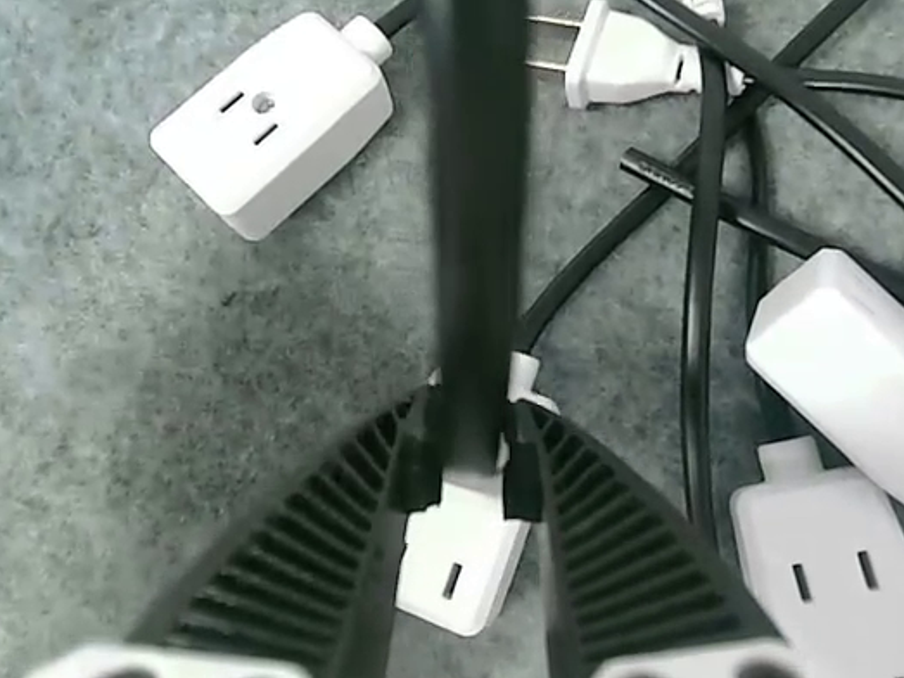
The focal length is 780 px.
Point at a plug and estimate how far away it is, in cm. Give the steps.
Pixel: (289, 113)
Opposite edges: (198, 192), (379, 32)
Size in pixels = sqrt((379 - 198)^2 + (192 - 32)^2) = 242 px
Physical size ≈ 5.5 cm
Depth = focal length * physical size / size in pixels = 780 * 5.5 / 242 = 17.7 cm
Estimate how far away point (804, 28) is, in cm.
17.1
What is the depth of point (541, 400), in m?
0.167
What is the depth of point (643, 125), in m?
0.182
